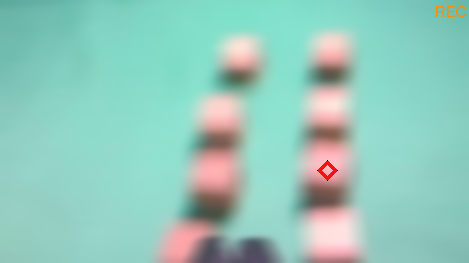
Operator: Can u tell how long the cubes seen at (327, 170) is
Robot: I'd put the cubes seen at (327, 170) at 4.3 cm.
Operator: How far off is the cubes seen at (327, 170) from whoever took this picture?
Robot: Maybe 39.5 cm.
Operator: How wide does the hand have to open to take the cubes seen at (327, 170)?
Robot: Close to 3.0 cm.
